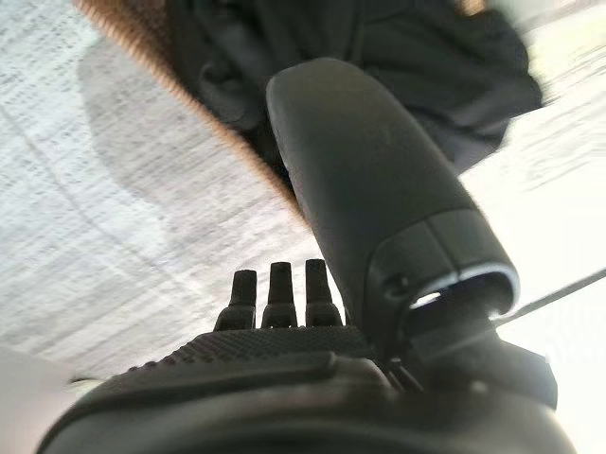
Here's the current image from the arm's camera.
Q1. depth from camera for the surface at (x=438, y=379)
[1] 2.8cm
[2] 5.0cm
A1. 2

